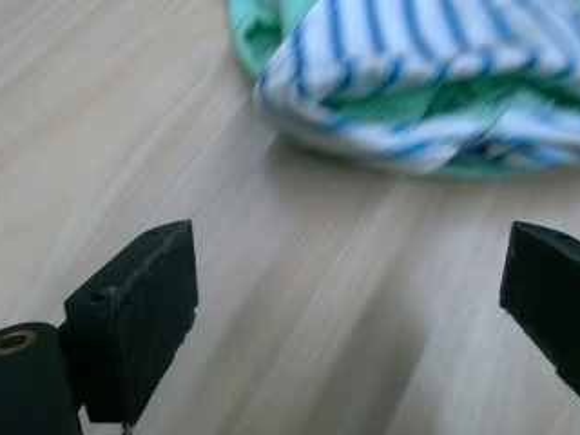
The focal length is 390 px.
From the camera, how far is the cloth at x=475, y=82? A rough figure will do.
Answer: 5 inches
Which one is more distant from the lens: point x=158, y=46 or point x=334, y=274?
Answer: Point x=158, y=46
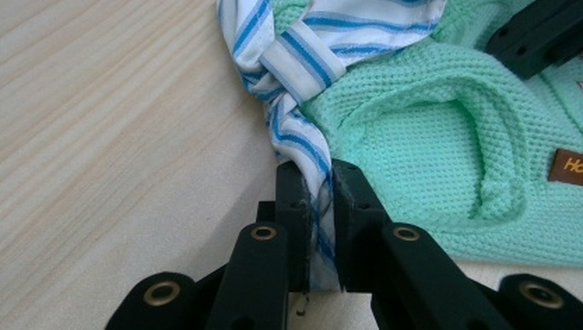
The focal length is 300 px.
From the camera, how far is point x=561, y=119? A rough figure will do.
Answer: 5 inches
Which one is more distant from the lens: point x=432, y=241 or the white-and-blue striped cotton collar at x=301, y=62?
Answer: The white-and-blue striped cotton collar at x=301, y=62
